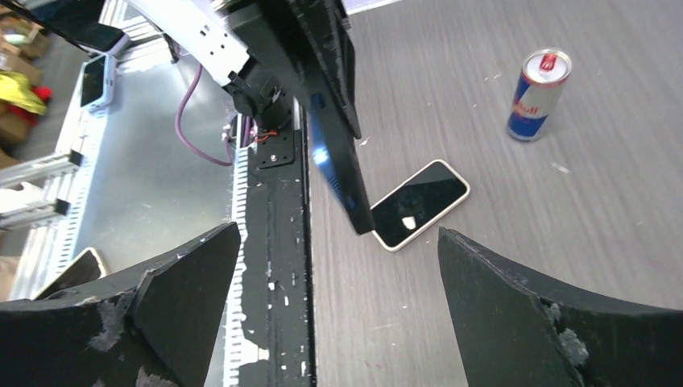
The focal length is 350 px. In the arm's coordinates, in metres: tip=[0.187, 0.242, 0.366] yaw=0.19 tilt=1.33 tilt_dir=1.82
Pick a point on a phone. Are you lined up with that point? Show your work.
Phone: pixel (430, 193)
Going straight down, the gripper lands at: (403, 319)
Error right in the picture ~ 0.053 m
Error up in the picture ~ 0.173 m
Picture right, in the arm's axes = (cos(yaw), sin(yaw)) = (cos(0.19), sin(0.19)) = (0.982, 0.189)
Picture up, in the arm's axes = (-sin(yaw), cos(yaw)) = (-0.189, 0.982)
Move = error right * picture right + error up * picture up = 0.053 * (0.982, 0.189) + 0.173 * (-0.189, 0.982) = (0.019, 0.180) m
New position = tip + move = (0.187, 0.242) + (0.019, 0.180) = (0.206, 0.422) m
Distance to move = sqrt(0.019**2 + 0.180**2) = 0.181 m
Lined up (within 0.02 m)? 0.181 >= 0.02, so no
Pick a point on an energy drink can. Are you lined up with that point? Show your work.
Energy drink can: pixel (546, 68)
Going straight down, the gripper lands at: (403, 319)
Error right in the picture ~ 0.199 m
Error up in the picture ~ 0.261 m
Picture right, in the arm's axes = (cos(yaw), sin(yaw)) = (cos(0.19), sin(0.19)) = (0.982, 0.189)
Picture up, in the arm's axes = (-sin(yaw), cos(yaw)) = (-0.189, 0.982)
Move = error right * picture right + error up * picture up = 0.199 * (0.982, 0.189) + 0.261 * (-0.189, 0.982) = (0.146, 0.294) m
New position = tip + move = (0.187, 0.242) + (0.146, 0.294) = (0.333, 0.536) m
Distance to move = sqrt(0.146**2 + 0.294**2) = 0.328 m
Lined up (within 0.02 m)? 0.328 >= 0.02, so no
